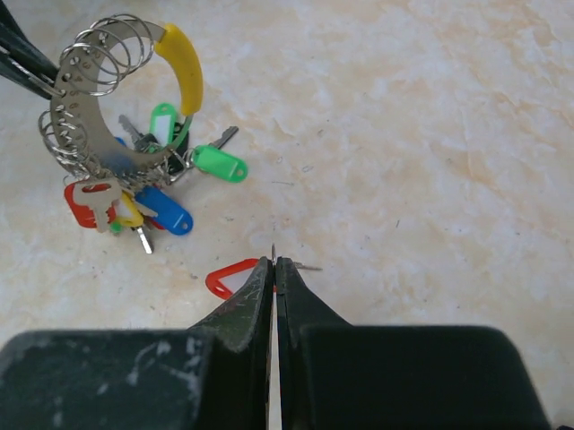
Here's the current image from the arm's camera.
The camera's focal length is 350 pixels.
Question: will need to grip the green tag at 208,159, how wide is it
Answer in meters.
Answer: Roughly 0.02 meters.

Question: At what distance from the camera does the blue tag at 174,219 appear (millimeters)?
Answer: It's about 266 millimeters away.

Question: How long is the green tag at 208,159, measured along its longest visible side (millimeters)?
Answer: That's around 48 millimeters.

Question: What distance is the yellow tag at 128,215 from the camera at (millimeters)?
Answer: About 231 millimeters from the camera.

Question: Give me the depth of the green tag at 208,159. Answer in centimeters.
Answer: Around 29 centimeters.

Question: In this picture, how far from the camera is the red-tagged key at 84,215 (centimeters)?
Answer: It's 21 centimeters away.

